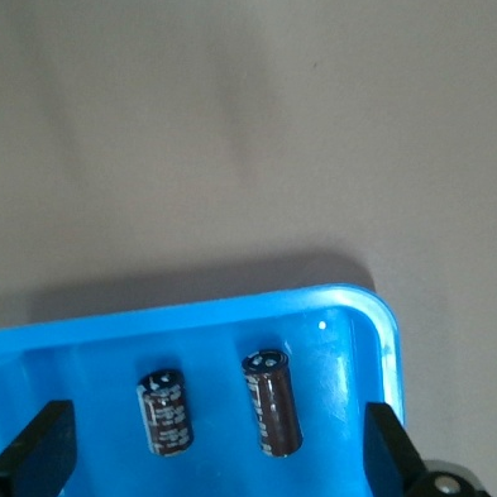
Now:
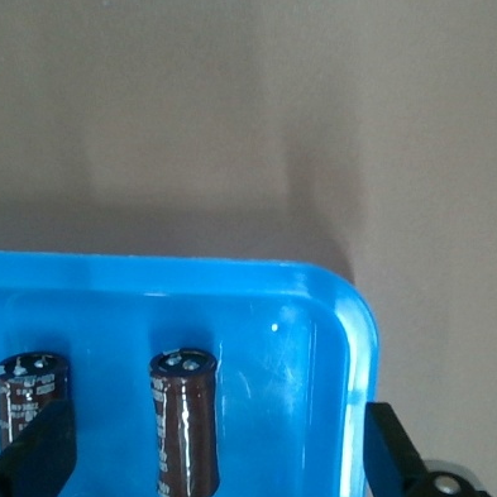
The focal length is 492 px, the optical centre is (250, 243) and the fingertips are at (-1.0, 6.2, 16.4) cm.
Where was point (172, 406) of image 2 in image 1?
[263, 392]
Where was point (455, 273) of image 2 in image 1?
[446, 265]
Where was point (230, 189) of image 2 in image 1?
[274, 238]
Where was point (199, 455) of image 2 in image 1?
[286, 422]
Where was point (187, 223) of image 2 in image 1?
[249, 269]
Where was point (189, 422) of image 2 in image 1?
[276, 401]
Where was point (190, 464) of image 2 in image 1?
[281, 429]
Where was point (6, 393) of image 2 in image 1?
[149, 403]
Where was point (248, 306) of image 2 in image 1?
[302, 315]
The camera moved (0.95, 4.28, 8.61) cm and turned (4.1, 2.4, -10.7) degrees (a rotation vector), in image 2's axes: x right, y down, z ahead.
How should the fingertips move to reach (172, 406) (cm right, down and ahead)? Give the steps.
In image 1: (263, 392)
Lens distortion: small
Without the rotation = (263, 392) rotated by (-4.1, -2.4, 10.7) degrees = (211, 429)
Shift in x = 211 - 172 = 39 px
Pixels from centre = 211 - 250 = -39 px
Depth = (focal length · move right - pixels from centre · move ahead) / shift = (492 · 0.95 - (-39) · 8.61) / 39 = (467.4 - (-335.79)) / 39 = 803.19 / 39 = 20.6 cm
Right of the camera = (x - centre x) · depth / focal length = (172 - 250) · 20.6 / 492 = -3.3 cm
Down from the camera = (y - centre y) · depth / focal length = (406 - 243) · 20.6 / 492 = 6.8 cm
Offset = (right, down, depth) - fingertips = (-3.3, 6.8, 20.6) - (-1.0, 6.2, 16.4) = (-2.3, 0.6, 4.2) cm
Between the fingers? no
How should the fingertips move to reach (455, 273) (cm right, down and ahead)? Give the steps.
In image 1: (446, 265)
Lens distortion: small
Without the rotation = (446, 265) rotated by (-4.1, -2.4, 10.7) degrees = (413, 334)
Shift in y = 334 - 273 = 61 px
Pixels from centre = 334 - 243 = 91 px
Depth = (focal length · move down - pixels from centre · move ahead) / shift = (492 · 4.28 - 91 · 8.61) / 61 = (2105.76 - 783.51) / 61 = 1322.25 / 61 = 21.7 cm
Right of the camera = (x - centre x) · depth / focal length = (455 - 250) · 21.7 / 492 = 9.0 cm
Down from the camera = (y - centre y) · depth / focal length = (273 - 243) · 21.7 / 492 = 1.3 cm
Offset = (right, down, depth) - fingertips = (9.0, 1.3, 21.7) - (-1.0, 6.2, 16.4) = (10.0, -4.9, 5.3) cm
Between the fingers? no
